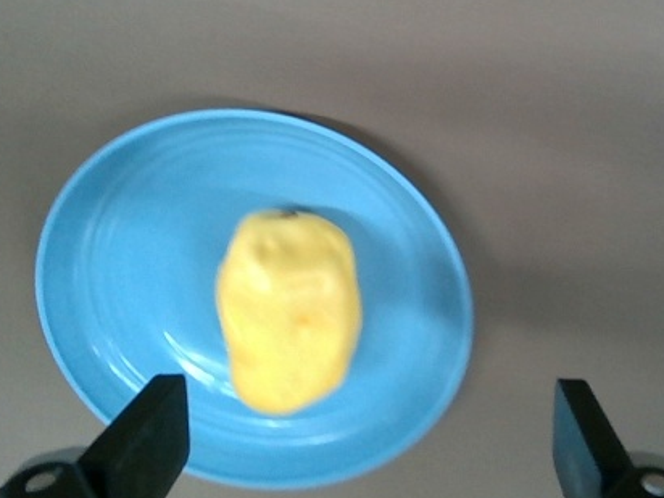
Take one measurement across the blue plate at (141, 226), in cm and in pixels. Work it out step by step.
Physical size: about 19.6 cm
Edges: (68, 183), (443, 409)
Apparent size = sqrt((443 - 68)^2 + (409 - 183)^2) = 438 px
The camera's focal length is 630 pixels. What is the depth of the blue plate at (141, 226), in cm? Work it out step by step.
Distance from the camera = focal length * physical size / apparent size = 630 * 19.6 / 438 = 28.2 cm
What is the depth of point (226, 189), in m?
0.282
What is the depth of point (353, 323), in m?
0.265
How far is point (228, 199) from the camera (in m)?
0.284
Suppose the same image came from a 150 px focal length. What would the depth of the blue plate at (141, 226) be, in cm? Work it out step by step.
Distance from the camera = focal length * physical size / apparent size = 150 * 19.6 / 438 = 6.7 cm
